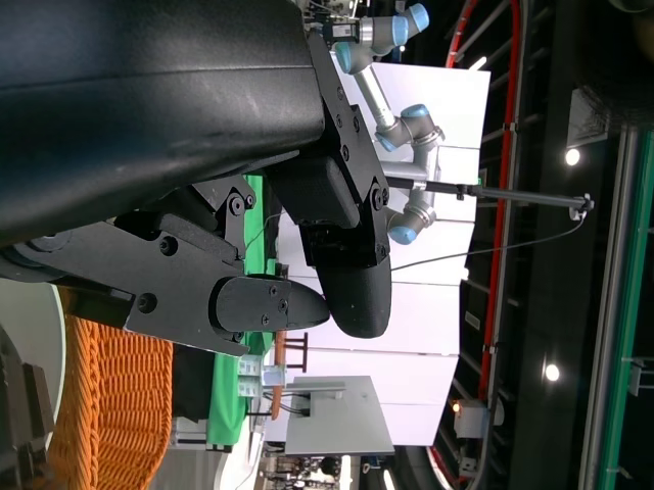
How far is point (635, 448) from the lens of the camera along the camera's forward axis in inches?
118.49

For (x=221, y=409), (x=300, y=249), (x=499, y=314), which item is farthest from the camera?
(x=499, y=314)

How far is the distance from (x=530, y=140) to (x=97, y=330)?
16.554 ft

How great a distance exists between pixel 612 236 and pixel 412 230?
190.0 centimetres

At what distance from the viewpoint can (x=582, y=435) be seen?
11.222 ft

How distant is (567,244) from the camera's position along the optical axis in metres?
3.674

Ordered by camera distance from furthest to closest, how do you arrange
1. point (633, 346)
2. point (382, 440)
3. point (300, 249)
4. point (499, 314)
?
point (499, 314) → point (633, 346) → point (300, 249) → point (382, 440)

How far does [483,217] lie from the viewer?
5.749 metres

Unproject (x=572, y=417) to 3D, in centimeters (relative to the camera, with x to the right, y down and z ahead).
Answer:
(214.2, 153.4, 353.6)

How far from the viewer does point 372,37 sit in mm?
1134

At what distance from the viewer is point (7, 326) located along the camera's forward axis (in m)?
0.226

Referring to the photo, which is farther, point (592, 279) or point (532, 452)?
point (532, 452)

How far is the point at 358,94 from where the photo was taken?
6.825 feet

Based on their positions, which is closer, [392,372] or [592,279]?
[392,372]

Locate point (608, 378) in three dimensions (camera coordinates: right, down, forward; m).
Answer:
(2.086, 1.004, 2.993)

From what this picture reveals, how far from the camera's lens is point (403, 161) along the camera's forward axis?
6.075 feet

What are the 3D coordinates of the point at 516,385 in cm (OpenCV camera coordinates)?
(217.9, 166.2, 472.5)

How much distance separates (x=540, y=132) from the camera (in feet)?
14.407

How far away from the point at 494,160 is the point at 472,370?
2.924 meters

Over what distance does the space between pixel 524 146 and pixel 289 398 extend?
4187 millimetres

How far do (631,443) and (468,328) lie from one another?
110.27 inches

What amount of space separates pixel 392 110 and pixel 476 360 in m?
4.447
